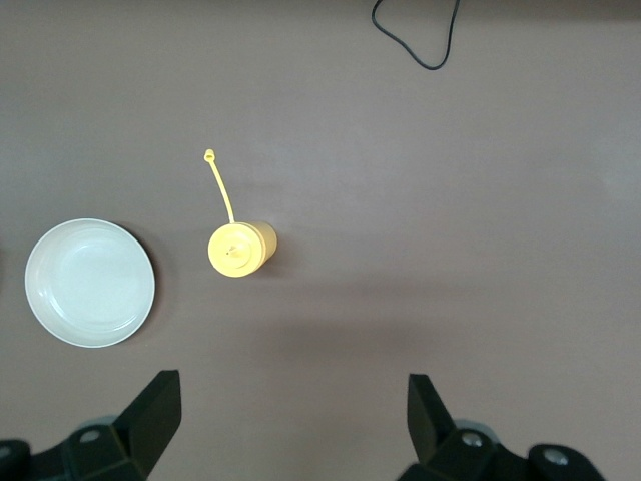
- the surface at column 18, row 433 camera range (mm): 626
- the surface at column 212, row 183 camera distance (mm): 597
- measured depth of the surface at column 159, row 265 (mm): 606
